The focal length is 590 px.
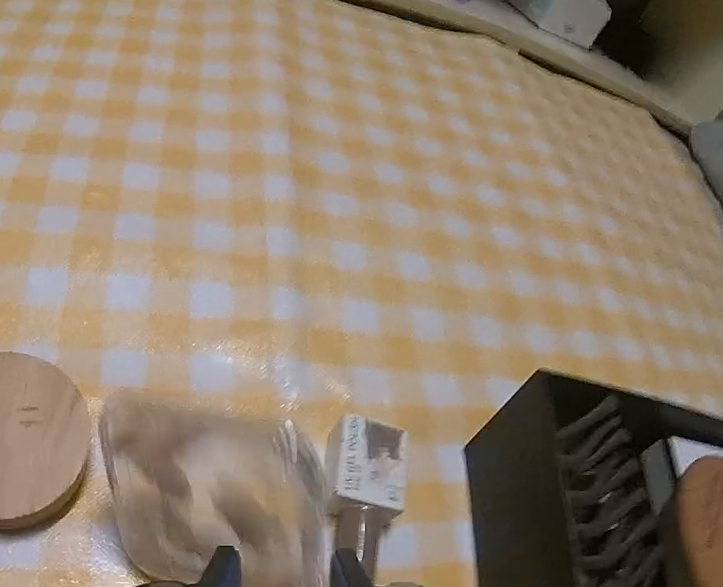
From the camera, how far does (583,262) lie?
413mm

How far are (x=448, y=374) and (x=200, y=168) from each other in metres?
0.178

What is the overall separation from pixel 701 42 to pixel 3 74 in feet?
2.833

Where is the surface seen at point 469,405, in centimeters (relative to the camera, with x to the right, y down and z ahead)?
(5.6, 5.6, 29.7)

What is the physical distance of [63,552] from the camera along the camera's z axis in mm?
177

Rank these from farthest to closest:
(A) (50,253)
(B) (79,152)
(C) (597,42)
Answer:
(C) (597,42) → (B) (79,152) → (A) (50,253)

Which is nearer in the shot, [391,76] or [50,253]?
[50,253]

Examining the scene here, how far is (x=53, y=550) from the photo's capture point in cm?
17.6

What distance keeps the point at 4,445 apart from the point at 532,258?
33.4 cm

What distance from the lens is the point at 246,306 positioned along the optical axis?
0.920 feet

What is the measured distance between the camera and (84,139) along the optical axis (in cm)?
30.4

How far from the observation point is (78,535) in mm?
184

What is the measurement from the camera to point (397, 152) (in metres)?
0.406

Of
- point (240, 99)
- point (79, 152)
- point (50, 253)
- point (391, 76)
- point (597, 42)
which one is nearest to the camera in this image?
point (50, 253)

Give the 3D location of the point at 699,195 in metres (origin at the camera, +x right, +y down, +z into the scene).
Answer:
(0.395, -0.134, 0.605)

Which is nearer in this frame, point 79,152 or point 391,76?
point 79,152

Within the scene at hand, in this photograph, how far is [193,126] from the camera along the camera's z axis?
34.3 cm

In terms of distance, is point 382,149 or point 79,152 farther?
point 382,149

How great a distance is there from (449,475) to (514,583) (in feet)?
0.220

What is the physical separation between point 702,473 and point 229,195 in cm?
29.0

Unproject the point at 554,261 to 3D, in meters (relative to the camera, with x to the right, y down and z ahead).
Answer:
(0.135, -0.027, 0.400)

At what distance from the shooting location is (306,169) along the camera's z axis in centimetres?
35.7

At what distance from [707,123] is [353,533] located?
751 mm
